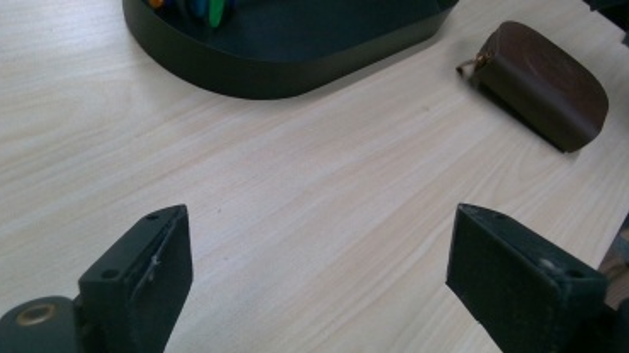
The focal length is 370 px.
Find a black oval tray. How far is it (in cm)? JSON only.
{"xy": [281, 72], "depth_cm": 20.8}
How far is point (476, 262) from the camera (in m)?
0.09
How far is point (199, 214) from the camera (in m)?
0.18
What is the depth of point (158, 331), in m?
0.08
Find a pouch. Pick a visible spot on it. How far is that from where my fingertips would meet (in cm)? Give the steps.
Where the fingertips would meet: at (315, 228), depth ≈ 11.4 cm
Pouch: at (544, 80), depth ≈ 27.0 cm
Forward = object depth − fingertip depth = 27.0 − 11.4 = 15.6 cm
Right of the fingertips ≈ 18.3 cm
Down from the fingertips ≈ -9.9 cm
Distance = √(forward² + right² + down²) = √(15.6² + 18.3² + (-9.9)²) = 26.0 cm
